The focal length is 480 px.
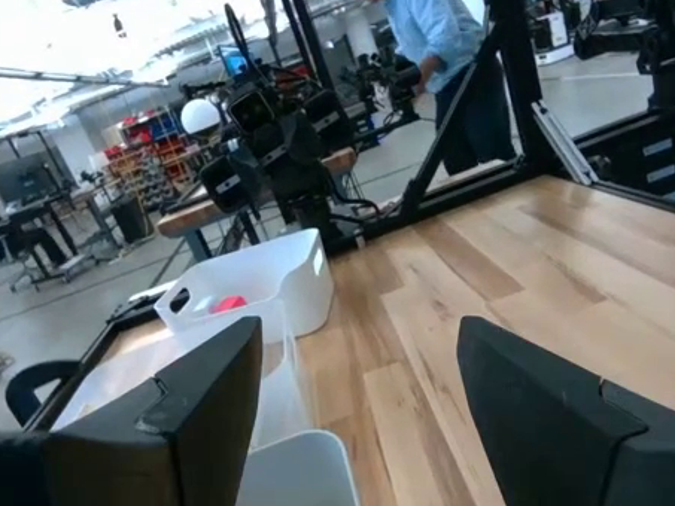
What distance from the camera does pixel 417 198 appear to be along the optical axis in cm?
74.3

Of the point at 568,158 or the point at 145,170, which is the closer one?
the point at 568,158

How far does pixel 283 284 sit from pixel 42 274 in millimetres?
4951

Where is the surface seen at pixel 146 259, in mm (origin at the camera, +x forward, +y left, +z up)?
(4352, 1739, -61)

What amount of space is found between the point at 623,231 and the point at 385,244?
30.7cm

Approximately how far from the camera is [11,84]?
419.1 cm

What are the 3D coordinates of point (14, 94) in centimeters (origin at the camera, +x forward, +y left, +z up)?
(422.7, 289.4, 142.0)

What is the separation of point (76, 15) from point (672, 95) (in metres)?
4.778

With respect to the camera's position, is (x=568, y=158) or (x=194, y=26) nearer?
(x=568, y=158)

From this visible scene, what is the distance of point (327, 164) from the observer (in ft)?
2.458

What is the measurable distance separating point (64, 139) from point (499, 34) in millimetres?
4724

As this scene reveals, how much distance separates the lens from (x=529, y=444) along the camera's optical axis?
77mm

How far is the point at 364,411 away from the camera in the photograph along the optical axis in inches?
15.01

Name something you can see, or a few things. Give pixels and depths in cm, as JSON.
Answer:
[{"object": "table", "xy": [562, 299], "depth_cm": 42.9}]

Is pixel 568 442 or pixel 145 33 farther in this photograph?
pixel 145 33

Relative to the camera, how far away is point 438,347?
42.7cm

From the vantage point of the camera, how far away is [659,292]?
390 millimetres

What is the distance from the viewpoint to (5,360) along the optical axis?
3273mm
